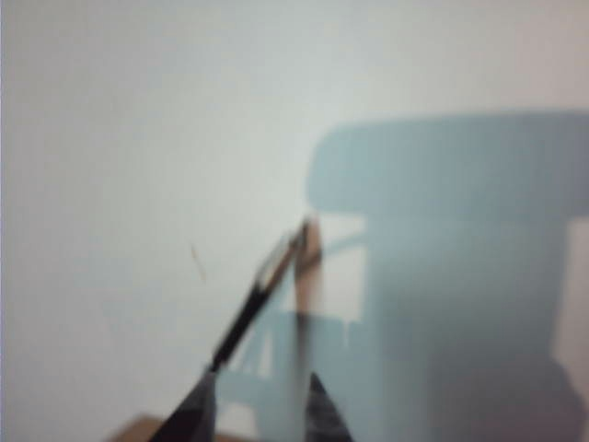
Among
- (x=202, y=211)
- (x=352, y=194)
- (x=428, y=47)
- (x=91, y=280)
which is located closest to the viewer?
(x=428, y=47)

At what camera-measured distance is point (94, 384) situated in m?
0.233

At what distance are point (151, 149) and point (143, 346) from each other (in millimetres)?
96

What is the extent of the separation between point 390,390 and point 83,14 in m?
0.183

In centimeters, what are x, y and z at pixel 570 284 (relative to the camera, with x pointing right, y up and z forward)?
(6.6, -1.5, 10.3)

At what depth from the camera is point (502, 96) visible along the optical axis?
0.101m

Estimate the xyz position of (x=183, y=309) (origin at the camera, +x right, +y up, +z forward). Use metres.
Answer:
(-0.051, -0.038, 0.180)

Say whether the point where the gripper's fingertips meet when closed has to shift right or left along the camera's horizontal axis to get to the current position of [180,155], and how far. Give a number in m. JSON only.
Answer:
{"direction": "left", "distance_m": 0.037}

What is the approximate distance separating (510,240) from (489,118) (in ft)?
0.103

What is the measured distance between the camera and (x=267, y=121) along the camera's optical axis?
0.136 metres

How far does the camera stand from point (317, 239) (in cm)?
13.7

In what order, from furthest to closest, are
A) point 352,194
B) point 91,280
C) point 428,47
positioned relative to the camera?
point 91,280
point 352,194
point 428,47

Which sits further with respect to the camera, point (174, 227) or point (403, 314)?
point (174, 227)

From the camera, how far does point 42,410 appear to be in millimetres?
276

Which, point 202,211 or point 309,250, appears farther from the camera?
point 202,211

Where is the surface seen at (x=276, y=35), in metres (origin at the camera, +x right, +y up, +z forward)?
(-0.008, 0.056, 0.127)

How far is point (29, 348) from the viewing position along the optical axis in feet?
0.865

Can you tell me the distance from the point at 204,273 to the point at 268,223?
0.041m

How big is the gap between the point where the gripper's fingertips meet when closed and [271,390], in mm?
74

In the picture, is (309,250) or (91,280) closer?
(309,250)

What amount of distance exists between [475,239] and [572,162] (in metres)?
0.029

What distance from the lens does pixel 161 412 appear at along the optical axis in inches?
8.08

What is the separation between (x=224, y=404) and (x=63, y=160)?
13.4 cm

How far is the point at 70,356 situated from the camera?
0.239 metres

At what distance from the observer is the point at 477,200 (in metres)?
0.109

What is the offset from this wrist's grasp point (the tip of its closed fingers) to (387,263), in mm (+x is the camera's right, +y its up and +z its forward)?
(35, 25, 31)

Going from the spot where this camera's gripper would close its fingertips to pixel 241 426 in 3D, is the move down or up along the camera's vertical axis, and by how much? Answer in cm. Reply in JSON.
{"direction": "down", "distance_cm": 4.9}
